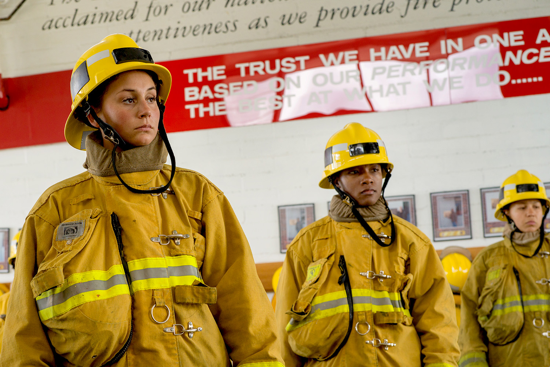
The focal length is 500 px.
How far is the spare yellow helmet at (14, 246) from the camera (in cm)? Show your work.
Edges: (20, 228), (13, 267)
True size ≈ 42.0 cm
Size in the image = sqrt((20 - 13)^2 + (267 - 228)^2) = 40 px
Depth = focal length * true size / size in the image = 500 * 42.0 / 40 = 525.0 cm
